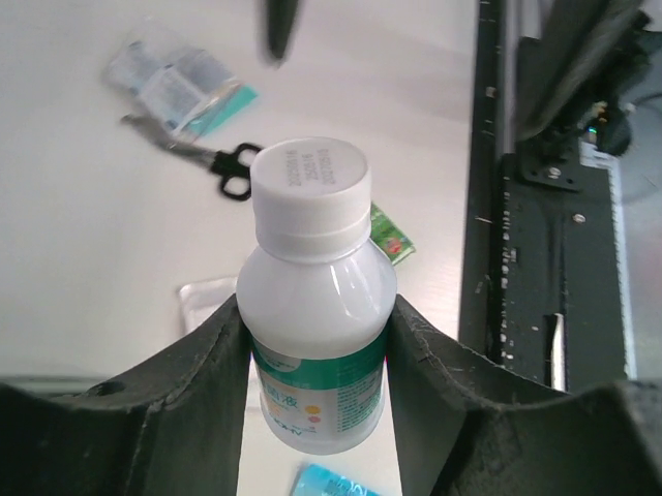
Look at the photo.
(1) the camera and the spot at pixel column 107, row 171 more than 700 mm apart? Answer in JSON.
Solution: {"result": false}
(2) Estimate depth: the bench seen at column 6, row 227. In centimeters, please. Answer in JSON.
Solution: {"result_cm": 37.8}
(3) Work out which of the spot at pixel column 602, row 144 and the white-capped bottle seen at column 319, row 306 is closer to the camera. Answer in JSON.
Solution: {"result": "white-capped bottle seen at column 319, row 306"}
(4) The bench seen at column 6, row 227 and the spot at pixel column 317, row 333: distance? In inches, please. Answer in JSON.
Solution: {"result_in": 15.1}
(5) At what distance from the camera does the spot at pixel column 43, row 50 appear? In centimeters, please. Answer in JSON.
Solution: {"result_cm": 44.7}
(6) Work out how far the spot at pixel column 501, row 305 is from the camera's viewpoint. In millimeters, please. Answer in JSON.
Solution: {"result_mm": 415}
